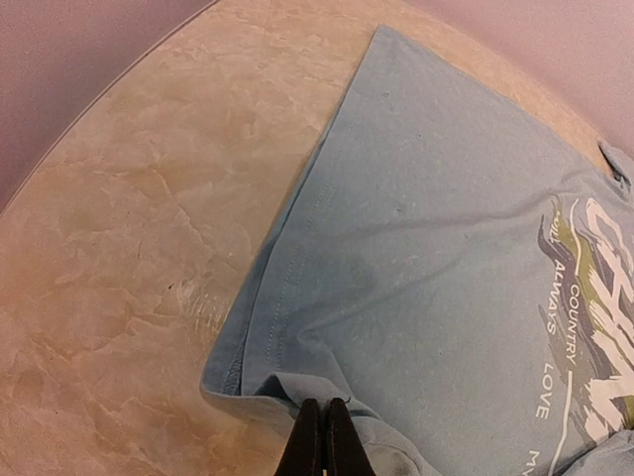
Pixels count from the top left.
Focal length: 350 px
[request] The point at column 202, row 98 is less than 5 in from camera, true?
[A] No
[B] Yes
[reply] [A]
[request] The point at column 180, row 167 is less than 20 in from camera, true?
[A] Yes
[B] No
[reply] [A]
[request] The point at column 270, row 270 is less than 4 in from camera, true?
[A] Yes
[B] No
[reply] [B]
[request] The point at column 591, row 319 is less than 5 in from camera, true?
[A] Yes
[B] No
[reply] [B]
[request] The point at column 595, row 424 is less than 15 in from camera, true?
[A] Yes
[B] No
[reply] [A]
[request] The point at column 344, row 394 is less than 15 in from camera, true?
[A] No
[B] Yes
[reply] [B]
